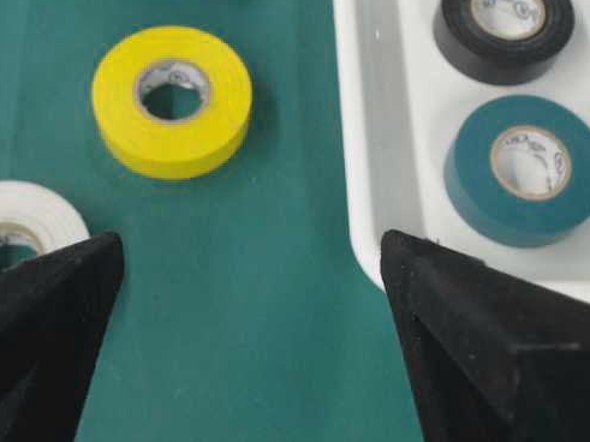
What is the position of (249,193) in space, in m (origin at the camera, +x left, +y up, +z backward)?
(0.021, 0.013, -0.365)

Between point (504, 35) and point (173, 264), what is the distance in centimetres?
20.2

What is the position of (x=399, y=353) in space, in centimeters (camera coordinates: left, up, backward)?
(-4.5, -5.8, -34.1)

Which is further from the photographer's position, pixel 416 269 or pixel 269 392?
pixel 269 392

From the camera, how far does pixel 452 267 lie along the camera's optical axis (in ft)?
0.409

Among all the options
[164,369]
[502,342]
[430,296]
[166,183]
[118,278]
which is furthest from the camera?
[166,183]

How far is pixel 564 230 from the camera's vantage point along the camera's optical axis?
34.9 centimetres

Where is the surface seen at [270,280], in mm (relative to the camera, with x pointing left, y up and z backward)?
(11, -27, -349)

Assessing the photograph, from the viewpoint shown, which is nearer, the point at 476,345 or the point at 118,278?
the point at 476,345

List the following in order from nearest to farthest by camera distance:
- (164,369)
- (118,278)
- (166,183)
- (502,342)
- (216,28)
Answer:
(502,342) → (118,278) → (164,369) → (166,183) → (216,28)

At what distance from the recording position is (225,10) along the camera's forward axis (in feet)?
1.330

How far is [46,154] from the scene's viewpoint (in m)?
0.364

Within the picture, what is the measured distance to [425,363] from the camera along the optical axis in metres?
0.130

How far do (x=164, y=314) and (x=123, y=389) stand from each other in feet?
0.120

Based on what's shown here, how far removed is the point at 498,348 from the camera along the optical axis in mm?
95

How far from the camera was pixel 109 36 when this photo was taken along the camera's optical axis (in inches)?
15.47

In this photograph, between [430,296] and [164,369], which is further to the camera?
[164,369]

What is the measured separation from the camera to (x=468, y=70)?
1.291ft

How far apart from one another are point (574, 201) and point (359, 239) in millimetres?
107

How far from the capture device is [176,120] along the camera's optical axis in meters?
0.357

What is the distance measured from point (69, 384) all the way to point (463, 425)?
0.208 feet

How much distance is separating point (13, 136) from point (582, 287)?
0.262 m

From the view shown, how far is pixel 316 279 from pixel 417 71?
4.85 inches
